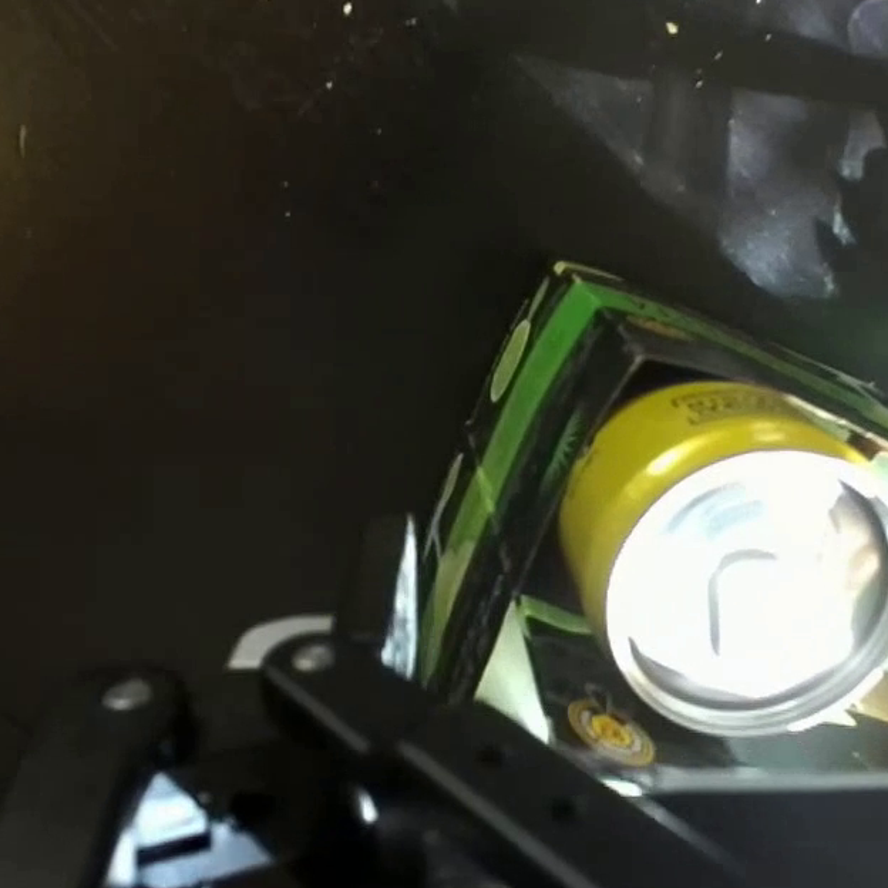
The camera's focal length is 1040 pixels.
**Question:** Could you tell me the width of the can at (732, 542)? Tell me briefly.
**Answer:** I'd estimate 5.2 cm.

**Question:** Give me the depth of the can at (732, 542). Tell me briefly.
**Answer:** I'd say 17.3 cm.

